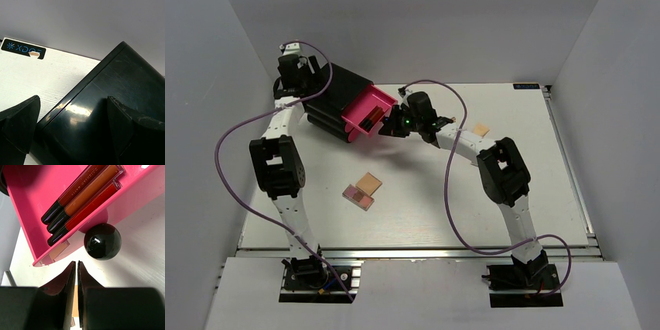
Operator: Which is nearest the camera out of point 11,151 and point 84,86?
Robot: point 11,151
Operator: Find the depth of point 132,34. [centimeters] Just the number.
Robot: 26.8
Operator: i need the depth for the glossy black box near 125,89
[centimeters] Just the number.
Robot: 15.8
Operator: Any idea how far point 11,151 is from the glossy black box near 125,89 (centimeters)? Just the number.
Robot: 12.6
